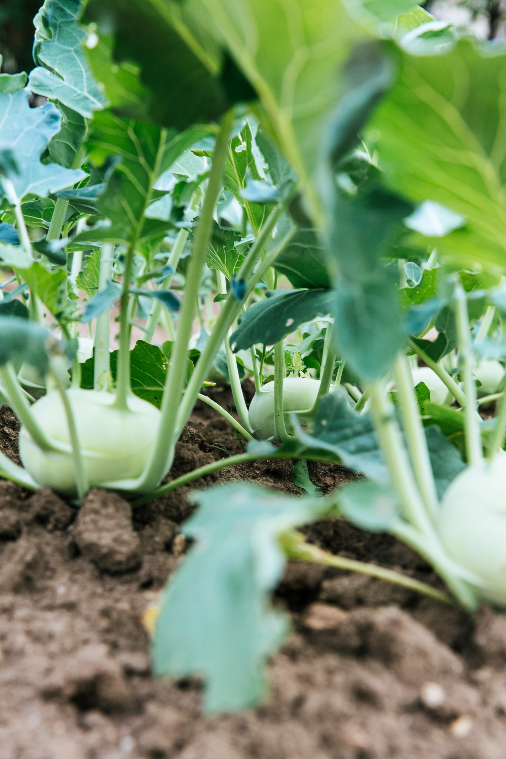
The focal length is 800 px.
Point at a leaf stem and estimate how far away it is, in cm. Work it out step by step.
Pixel: (467, 379)
Edges: (459, 285), (475, 463)
Size in pixels = √((475 - 459)² + (463 - 285)²) = 179 px
Physical size ≈ 9.3 cm
Depth = focal length × physical size / size in pixels = 800 × 9.3 / 179 = 41.6 cm
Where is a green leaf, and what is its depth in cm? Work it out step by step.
Pixel: (227, 593)
Edges: (207, 709), (253, 486)
Size in pixels = √((253 - 207)² + (709 - 486)²) = 228 px
Physical size ≈ 8.8 cm
Depth = focal length × physical size / size in pixels = 800 × 8.8 / 228 = 30.9 cm
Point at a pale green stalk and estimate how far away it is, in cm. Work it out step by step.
Pixel: (186, 320)
Edges: (149, 487), (231, 111)
Size in pixels = √((231 - 149)² + (487 - 111)²) = 385 px
Physical size ≈ 20.6 cm
Depth = focal length × physical size / size in pixels = 800 × 20.6 / 385 = 42.8 cm
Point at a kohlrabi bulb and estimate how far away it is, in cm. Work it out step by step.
Pixel: (96, 439)
Edges: (20, 452), (158, 424)
Size in pixels = √((158 - 20)² + (452 - 424)²) = 141 px
Physical size ≈ 8.0 cm
Depth = focal length × physical size / size in pixels = 800 × 8.0 / 141 = 45.4 cm
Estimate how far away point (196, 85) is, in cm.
37.9
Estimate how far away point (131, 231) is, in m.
0.443
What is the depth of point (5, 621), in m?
0.378
